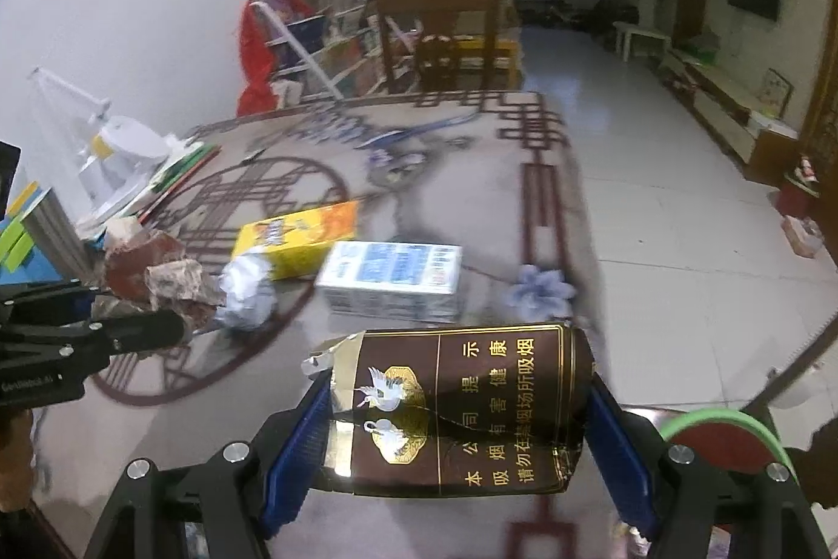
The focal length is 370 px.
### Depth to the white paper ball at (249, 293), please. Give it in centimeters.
27.3 centimeters

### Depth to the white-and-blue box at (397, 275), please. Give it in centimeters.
28.7 centimeters

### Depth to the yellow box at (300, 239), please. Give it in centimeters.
32.9 centimeters

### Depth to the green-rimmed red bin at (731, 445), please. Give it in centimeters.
29.4 centimeters

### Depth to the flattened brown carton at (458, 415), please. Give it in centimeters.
9.9 centimeters

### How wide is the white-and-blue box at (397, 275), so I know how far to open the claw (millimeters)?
63 millimeters

